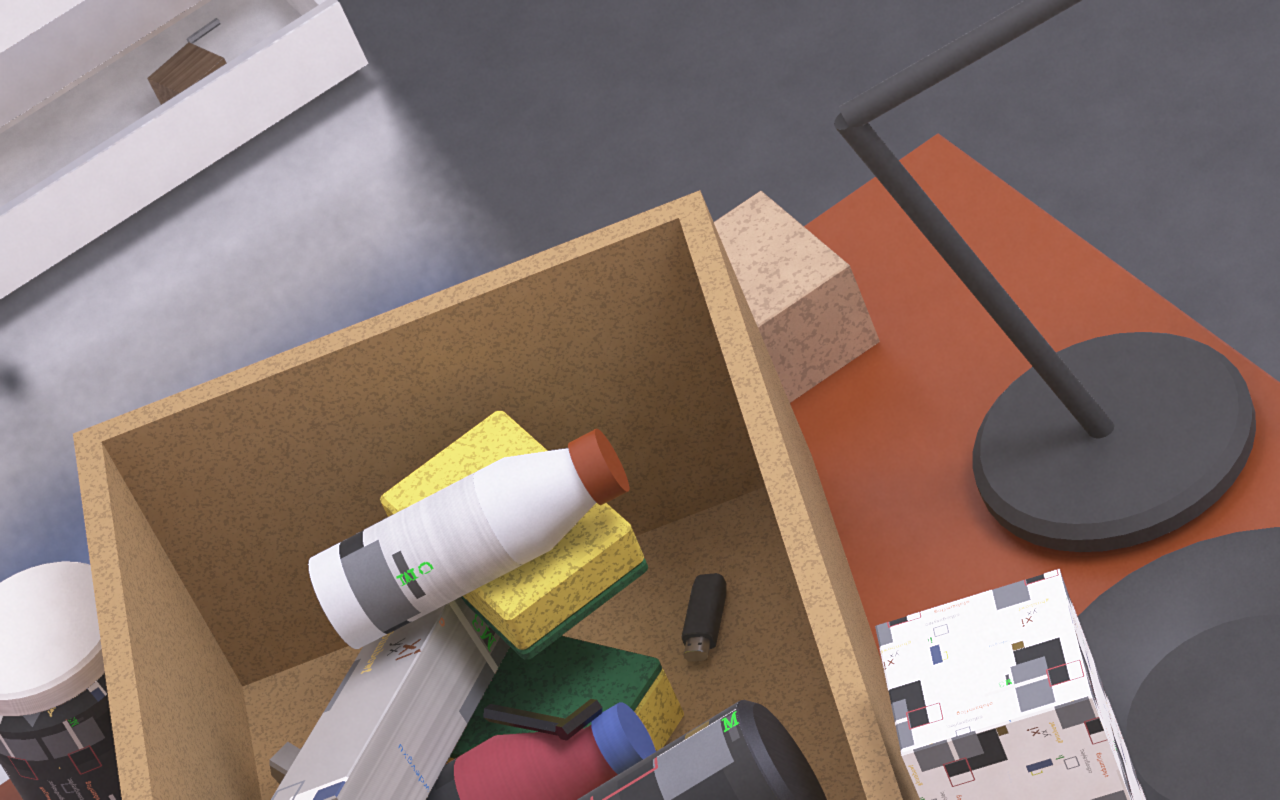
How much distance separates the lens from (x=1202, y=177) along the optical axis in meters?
3.182

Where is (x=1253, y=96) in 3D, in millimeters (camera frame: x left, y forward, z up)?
(-459, 3228, 227)

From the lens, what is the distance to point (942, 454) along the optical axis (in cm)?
198.4

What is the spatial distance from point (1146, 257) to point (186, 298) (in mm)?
806

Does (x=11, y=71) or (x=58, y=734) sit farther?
(x=11, y=71)

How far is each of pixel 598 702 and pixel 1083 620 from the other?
0.716ft

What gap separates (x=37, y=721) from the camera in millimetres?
1907

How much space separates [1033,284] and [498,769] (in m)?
0.405

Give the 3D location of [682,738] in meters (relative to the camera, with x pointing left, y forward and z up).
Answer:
(-0.017, 1.691, -0.133)

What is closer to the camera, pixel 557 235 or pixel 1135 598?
pixel 1135 598

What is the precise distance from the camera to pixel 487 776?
1801mm

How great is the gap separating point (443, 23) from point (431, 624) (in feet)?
5.961

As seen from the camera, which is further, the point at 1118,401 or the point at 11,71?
the point at 11,71

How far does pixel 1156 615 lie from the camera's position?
1.855 meters

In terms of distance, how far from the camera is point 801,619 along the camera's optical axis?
1.933 m

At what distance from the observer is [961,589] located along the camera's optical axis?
75.52 inches

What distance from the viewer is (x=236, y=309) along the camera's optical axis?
3441mm
